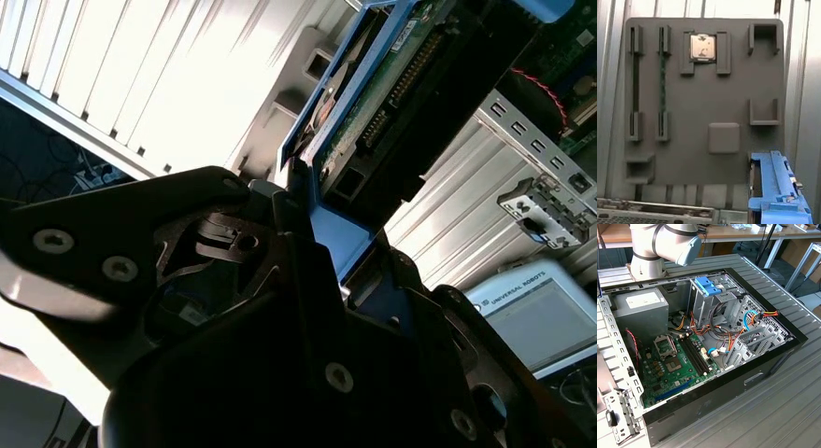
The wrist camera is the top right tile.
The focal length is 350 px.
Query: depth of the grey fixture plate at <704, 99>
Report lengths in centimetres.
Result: Measured from the camera, the grey fixture plate at <704, 99> is 45.9 cm away.
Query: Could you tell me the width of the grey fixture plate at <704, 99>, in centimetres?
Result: The estimated width of the grey fixture plate at <704, 99> is 20.4 cm.
